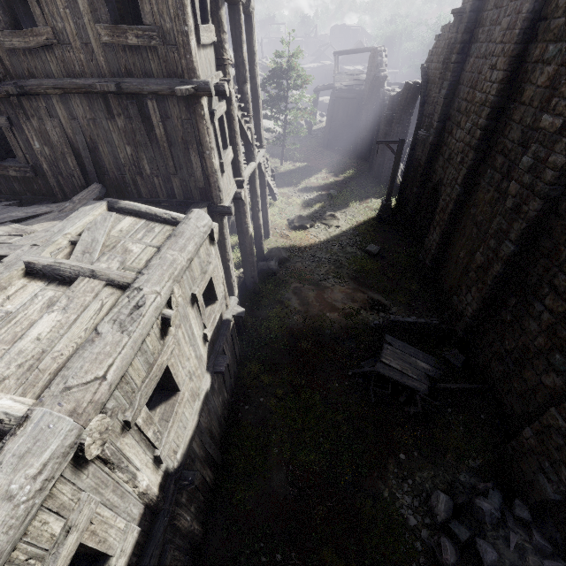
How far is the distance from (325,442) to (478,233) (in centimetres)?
895

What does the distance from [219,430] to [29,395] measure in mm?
5086

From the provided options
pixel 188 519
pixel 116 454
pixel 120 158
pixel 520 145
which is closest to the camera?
pixel 116 454

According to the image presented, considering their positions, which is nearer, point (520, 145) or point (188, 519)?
point (188, 519)

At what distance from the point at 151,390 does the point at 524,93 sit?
12.4 metres

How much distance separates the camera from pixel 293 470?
7262 mm

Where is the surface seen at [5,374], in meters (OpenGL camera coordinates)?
(-3.16, -1.04, -3.23)

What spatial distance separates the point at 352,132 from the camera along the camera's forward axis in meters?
29.3

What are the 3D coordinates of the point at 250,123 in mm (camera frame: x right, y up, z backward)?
(-1224, 6055, -10734)

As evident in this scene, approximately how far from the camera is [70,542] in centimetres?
269

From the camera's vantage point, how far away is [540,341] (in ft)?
23.6

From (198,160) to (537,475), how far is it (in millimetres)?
10993

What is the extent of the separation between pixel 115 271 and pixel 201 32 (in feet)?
19.0

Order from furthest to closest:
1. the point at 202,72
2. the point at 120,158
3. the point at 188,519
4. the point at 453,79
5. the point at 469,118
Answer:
the point at 453,79, the point at 469,118, the point at 120,158, the point at 202,72, the point at 188,519

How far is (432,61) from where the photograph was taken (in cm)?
1528

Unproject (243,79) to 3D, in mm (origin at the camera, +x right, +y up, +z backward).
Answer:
(-1368, 7085, -9836)

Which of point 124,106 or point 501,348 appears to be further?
point 501,348

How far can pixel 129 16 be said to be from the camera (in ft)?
23.8

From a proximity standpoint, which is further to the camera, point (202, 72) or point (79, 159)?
point (79, 159)

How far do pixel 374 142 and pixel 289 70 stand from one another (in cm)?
874

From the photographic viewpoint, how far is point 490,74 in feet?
31.6

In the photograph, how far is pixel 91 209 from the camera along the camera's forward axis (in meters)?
5.77

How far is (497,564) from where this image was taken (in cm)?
595
